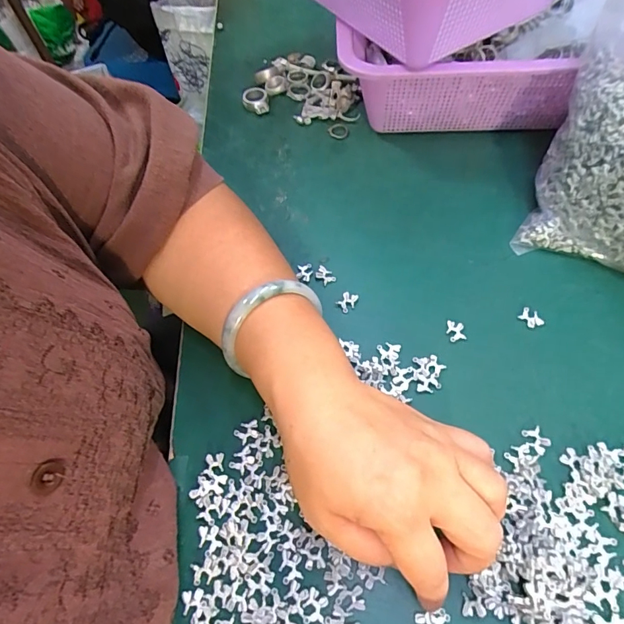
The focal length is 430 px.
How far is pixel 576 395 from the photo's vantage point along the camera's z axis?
0.908ft

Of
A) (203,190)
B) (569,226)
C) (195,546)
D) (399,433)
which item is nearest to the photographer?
(399,433)

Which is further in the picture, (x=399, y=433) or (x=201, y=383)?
(x=201, y=383)

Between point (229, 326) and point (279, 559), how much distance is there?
13.3 cm

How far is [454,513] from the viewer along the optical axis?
19.3 cm

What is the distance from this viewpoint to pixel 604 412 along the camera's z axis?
0.268 m

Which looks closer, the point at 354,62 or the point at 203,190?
the point at 203,190

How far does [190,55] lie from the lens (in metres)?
0.735

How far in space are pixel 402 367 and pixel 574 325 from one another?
12.8 cm

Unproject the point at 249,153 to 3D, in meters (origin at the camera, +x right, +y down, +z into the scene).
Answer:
(-0.060, -0.151, 0.407)

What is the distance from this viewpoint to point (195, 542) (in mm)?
245

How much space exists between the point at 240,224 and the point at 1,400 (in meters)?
0.163

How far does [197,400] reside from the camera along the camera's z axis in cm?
29.0

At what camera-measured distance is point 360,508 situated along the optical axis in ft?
0.623

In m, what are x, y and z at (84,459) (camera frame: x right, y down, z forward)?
(-0.104, 0.067, 0.194)

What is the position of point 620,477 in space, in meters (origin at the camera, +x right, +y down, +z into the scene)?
(0.178, 0.095, 0.246)

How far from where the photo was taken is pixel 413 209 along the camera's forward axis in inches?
14.45

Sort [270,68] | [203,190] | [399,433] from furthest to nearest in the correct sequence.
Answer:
[270,68]
[203,190]
[399,433]

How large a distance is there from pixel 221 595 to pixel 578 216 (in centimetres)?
33.7

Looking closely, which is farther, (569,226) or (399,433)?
(569,226)

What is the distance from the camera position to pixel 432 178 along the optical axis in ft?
1.274

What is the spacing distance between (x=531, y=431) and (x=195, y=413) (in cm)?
21.4

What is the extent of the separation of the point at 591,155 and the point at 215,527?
33.5 cm
